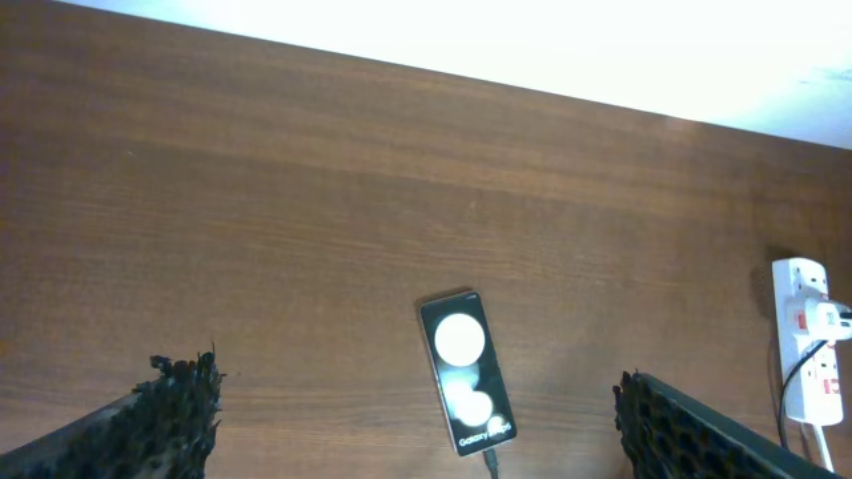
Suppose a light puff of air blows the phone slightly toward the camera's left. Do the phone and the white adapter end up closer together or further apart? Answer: Further apart
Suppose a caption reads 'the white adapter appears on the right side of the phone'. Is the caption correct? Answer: Yes
